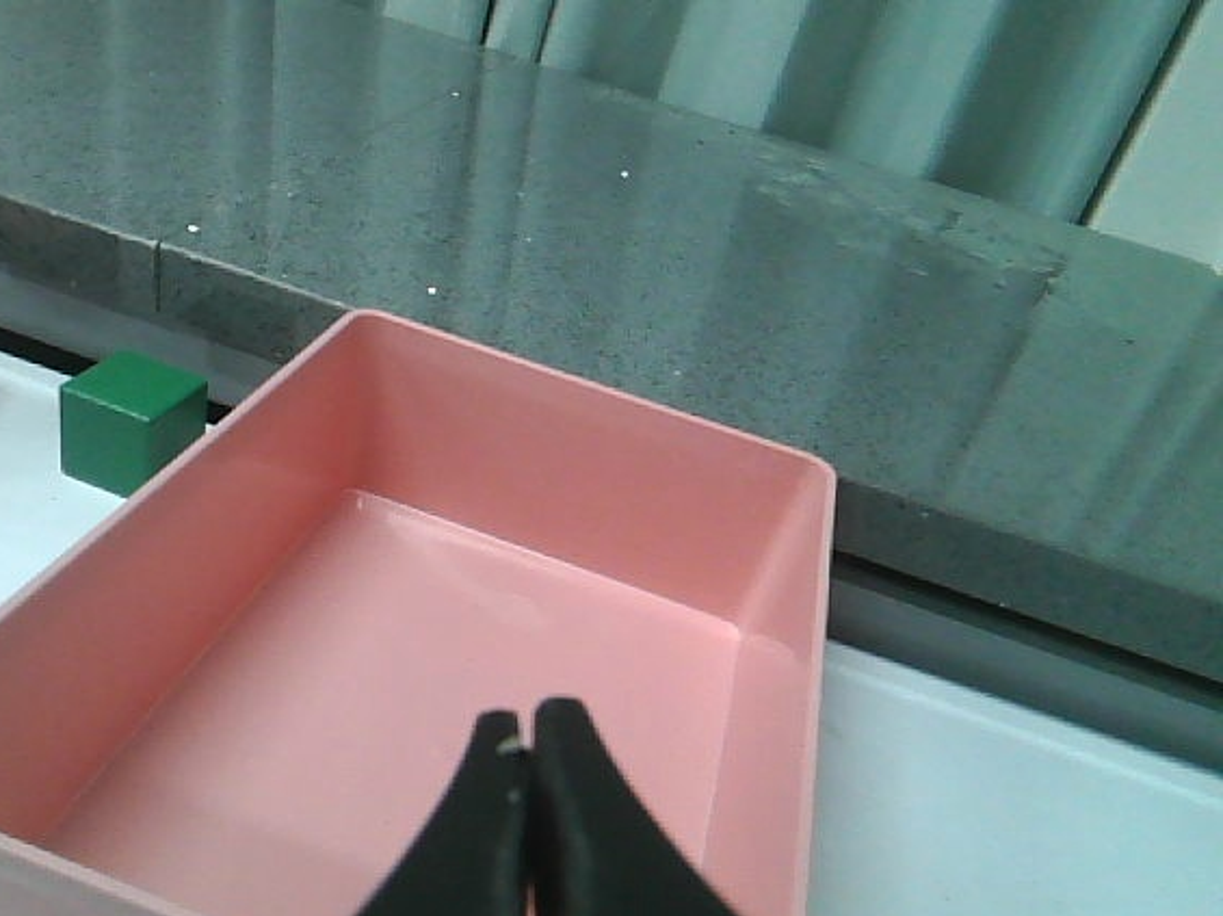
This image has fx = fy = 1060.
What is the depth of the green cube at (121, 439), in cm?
51.1
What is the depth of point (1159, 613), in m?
0.478
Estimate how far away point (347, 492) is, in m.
0.534
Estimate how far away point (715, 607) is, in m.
0.521
